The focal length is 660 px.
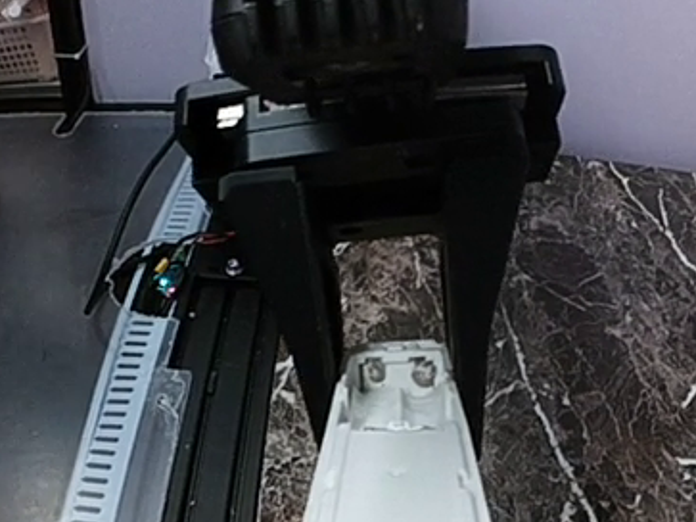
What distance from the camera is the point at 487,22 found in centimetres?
69.1

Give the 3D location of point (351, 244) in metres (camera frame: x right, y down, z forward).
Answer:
(0.003, -0.015, 0.589)

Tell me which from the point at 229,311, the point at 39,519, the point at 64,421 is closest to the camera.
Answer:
the point at 39,519

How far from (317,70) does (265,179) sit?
6.2 centimetres

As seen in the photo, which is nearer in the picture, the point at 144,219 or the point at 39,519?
the point at 39,519

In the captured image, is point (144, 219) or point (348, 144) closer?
point (348, 144)

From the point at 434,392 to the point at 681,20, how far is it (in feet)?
2.337

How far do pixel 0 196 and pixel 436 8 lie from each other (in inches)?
25.89

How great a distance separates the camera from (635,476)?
415 mm

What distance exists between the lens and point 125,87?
0.768 m

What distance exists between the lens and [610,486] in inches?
16.13

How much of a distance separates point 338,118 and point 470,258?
0.152 ft

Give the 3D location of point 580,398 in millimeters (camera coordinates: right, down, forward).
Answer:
(176, 103, 470)

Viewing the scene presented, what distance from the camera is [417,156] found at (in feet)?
0.511

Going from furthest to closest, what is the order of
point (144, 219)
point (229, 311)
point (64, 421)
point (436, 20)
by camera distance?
point (144, 219) > point (229, 311) > point (64, 421) > point (436, 20)

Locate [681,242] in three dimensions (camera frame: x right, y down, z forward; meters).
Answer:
(0.349, -0.024, 0.630)

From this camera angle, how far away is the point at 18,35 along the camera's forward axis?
724 millimetres

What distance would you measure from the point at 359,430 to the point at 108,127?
0.695 metres

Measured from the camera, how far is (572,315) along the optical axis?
1.763 feet

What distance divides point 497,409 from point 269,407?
0.164 metres

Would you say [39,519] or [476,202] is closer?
[476,202]

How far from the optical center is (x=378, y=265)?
1.878 feet

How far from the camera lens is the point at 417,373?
15.6 cm
